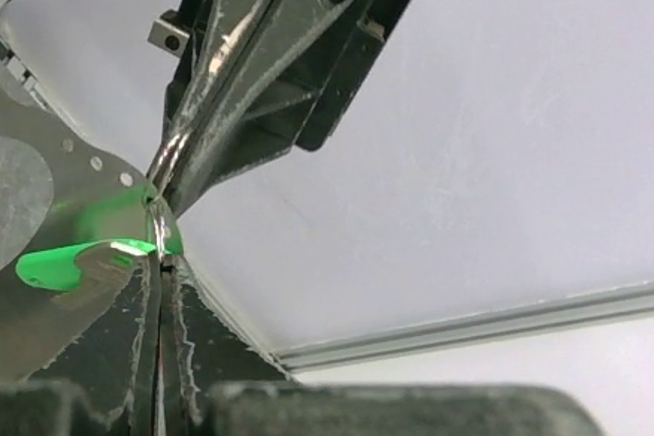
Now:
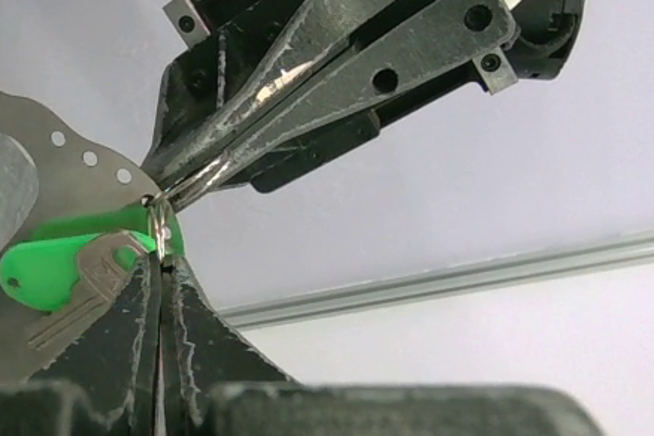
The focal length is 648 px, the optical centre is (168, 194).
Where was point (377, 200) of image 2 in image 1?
[478, 225]
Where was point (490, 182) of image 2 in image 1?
[607, 202]
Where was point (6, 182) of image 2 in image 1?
[28, 199]
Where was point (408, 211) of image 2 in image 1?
[515, 236]
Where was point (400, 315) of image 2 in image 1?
[514, 349]
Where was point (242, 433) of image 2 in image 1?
on the gripper
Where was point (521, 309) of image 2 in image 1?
out of view
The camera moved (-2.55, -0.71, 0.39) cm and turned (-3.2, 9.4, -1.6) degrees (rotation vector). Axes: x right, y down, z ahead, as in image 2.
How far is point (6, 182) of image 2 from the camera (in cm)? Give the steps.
Match in image 1: (28, 199)
Lens distortion: small
With the camera's turn undone = (28, 199) rotated by (3.2, -9.4, 1.6) degrees = (-88, 156)
Disparity in x = -88 − 6 = -94 px
Pixels from centre = -88 − 168 = -256 px
Depth = (focal length × move right − pixels from centre × move ahead) ÷ disparity = (648 × (-2.55) − (-256) × 0.39) ÷ (-94) = (-1652.4 − (-99.84)) ÷ (-94) = -1552.56 ÷ (-94) = 16.5 cm
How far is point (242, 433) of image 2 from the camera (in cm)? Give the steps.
Match in image 1: it moves with the camera, so can't triangulate
Depth ≈ 3.2 cm
